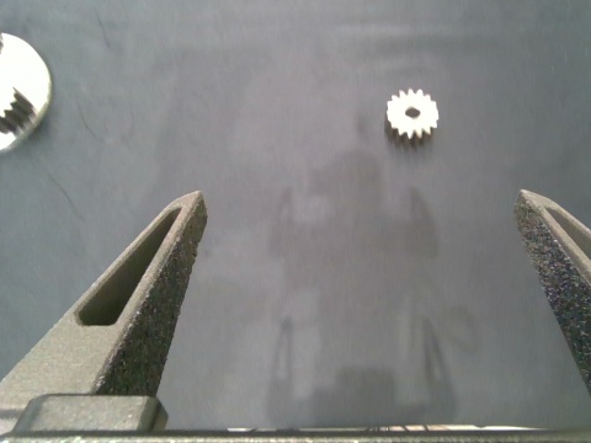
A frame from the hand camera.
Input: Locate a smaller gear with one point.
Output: (414,117)
